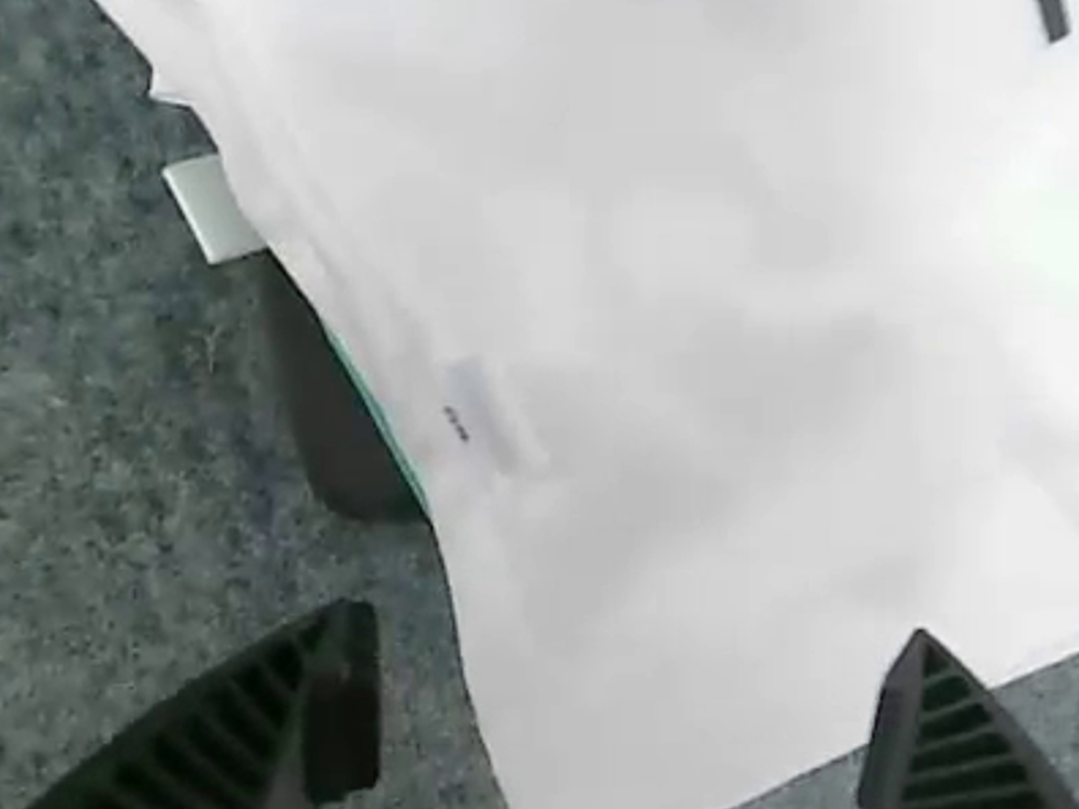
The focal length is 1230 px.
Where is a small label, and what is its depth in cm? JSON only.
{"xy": [211, 208], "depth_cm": 15.2}
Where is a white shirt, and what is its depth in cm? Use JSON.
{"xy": [712, 249], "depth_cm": 14.4}
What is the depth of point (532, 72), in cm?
13.7
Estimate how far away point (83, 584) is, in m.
0.190
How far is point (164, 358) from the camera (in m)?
0.188
